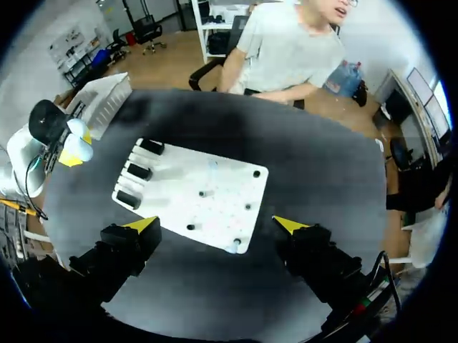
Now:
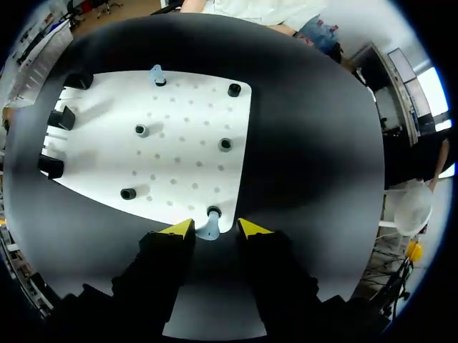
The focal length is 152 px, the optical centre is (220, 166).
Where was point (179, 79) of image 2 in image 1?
[225, 165]
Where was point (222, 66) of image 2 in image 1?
[251, 153]
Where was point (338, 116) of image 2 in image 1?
[333, 180]
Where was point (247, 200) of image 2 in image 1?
[257, 238]
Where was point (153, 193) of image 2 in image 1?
[205, 228]
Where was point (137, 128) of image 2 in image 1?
[200, 192]
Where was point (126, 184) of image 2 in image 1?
[190, 221]
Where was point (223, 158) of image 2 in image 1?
[246, 214]
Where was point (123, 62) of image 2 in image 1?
[184, 138]
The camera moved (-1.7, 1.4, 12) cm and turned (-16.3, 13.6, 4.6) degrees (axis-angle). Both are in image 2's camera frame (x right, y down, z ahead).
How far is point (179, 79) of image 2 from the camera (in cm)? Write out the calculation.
Match in image 1: (225, 165)
Lens distortion: too large to triangulate
Depth by eye: about 14.2 cm
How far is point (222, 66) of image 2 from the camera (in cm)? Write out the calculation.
Match in image 1: (251, 153)
Lens distortion: too large to triangulate
Depth by eye: about 15.9 cm
